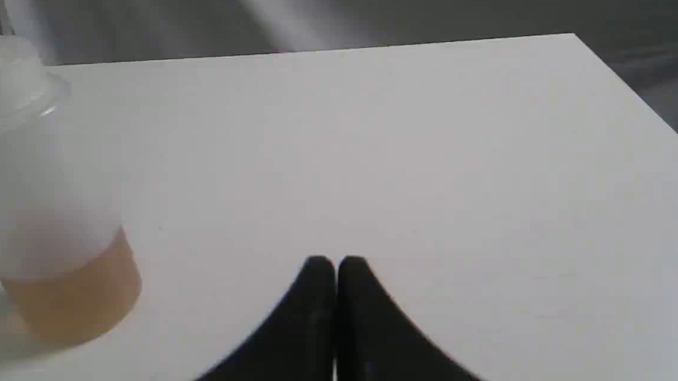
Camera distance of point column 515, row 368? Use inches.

The camera is 11.9 in from point column 515, row 368.

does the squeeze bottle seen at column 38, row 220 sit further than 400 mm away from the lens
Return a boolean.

False

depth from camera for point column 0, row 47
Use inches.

I'd say 9.8 in.

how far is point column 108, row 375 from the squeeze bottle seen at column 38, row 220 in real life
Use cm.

Approximately 9.5 cm.

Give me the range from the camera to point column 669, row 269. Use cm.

Its depth is about 36.6 cm.

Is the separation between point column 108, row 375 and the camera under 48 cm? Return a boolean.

True

